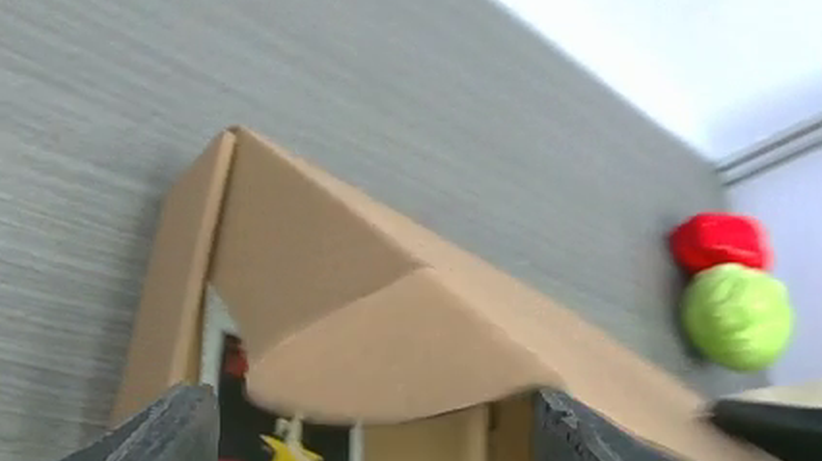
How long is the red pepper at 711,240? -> about 8.8cm
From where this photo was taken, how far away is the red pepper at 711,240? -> about 72.3cm
